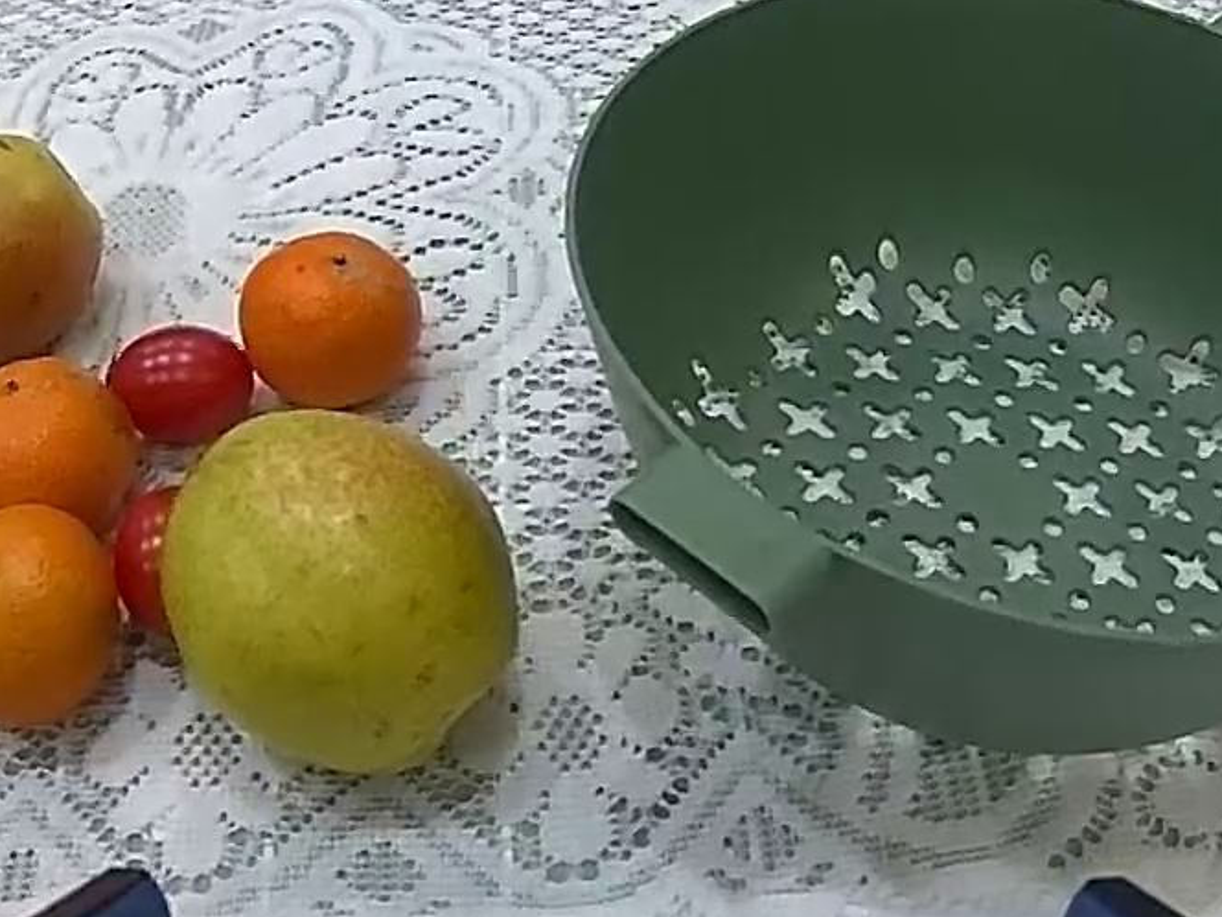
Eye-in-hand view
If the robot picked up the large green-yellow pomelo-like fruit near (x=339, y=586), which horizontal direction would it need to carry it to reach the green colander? right
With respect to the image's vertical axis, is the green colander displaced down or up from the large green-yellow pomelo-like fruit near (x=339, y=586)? up
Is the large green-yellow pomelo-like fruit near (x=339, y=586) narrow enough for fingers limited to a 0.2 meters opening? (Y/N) Y
